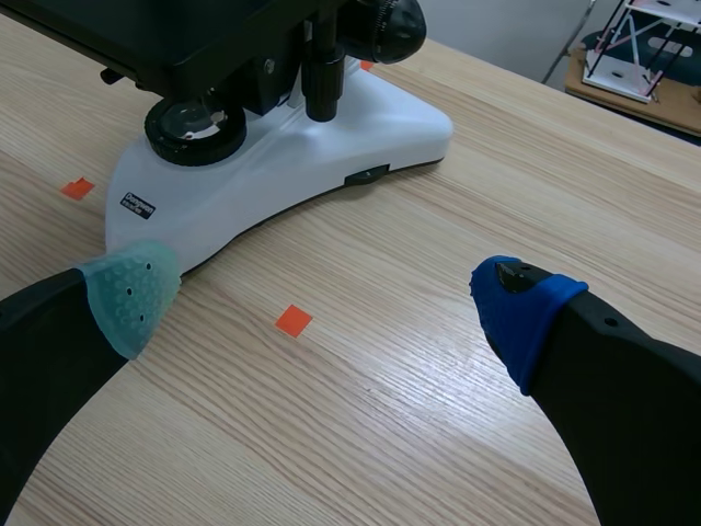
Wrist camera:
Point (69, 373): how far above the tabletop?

18.7 cm.

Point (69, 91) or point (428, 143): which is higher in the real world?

Point (428, 143).

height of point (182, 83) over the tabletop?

17.6 cm.

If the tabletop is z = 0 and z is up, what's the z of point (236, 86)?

9.7 cm.

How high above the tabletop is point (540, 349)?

19.3 cm.

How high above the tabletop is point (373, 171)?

2.1 cm.

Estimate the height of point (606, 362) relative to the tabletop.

21.0 cm.

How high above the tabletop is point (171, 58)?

18.4 cm.

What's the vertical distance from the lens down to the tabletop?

28.0 cm.

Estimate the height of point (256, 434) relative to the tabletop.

0.0 cm.

